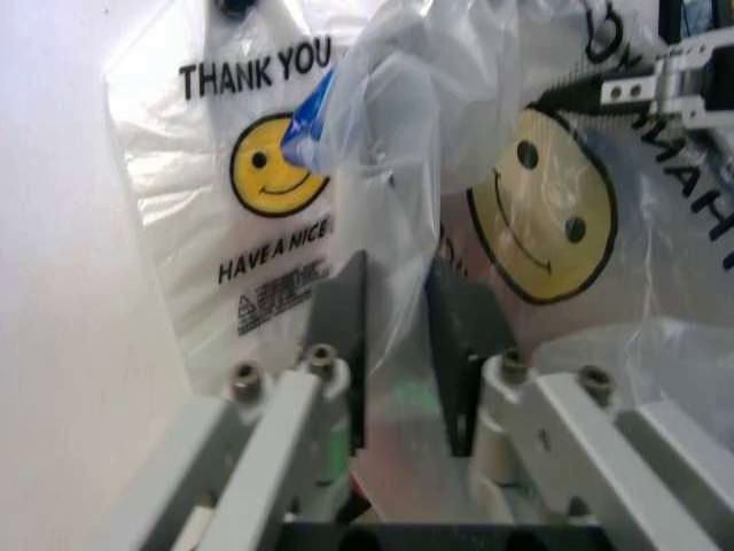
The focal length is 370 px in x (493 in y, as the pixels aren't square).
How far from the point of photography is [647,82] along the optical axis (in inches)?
8.89

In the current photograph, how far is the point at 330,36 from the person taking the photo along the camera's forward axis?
0.433 meters

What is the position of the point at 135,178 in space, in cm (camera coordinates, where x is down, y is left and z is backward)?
(-7.5, 22.2, -36.0)

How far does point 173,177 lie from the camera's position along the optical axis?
37.2 cm

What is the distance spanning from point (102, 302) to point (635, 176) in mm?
470

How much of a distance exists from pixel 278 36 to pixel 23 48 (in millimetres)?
228

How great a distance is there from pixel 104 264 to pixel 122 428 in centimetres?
13.6

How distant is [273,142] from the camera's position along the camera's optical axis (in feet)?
1.393

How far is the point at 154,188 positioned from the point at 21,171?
0.109 m

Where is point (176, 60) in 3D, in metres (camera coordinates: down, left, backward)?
(-0.162, 0.185, -0.362)

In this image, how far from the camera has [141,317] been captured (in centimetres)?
39.9

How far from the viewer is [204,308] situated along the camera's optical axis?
40.6 centimetres

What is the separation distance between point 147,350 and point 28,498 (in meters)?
0.150

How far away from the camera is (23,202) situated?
1.117 ft

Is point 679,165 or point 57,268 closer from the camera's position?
point 679,165

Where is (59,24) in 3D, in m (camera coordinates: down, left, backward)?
(-0.175, 0.278, -0.335)

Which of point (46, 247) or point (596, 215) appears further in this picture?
point (46, 247)

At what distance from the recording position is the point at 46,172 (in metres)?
0.345

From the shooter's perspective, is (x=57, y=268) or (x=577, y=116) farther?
(x=57, y=268)

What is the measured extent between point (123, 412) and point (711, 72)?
0.530m

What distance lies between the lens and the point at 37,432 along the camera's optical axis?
370 millimetres
